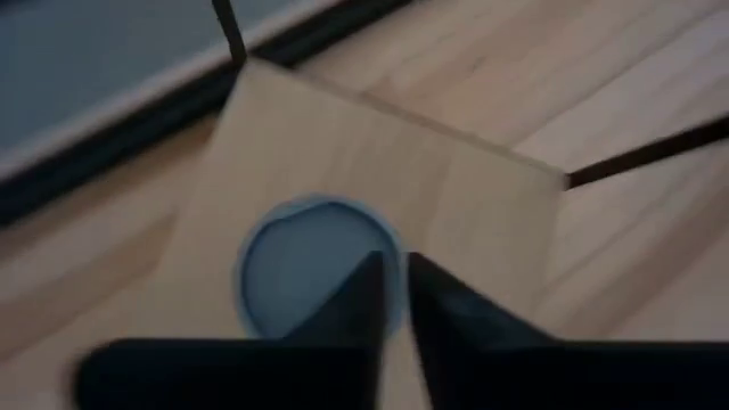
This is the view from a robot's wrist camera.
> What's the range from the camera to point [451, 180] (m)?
0.208 m.
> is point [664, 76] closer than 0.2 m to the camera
No.
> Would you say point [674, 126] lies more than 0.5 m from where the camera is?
No.
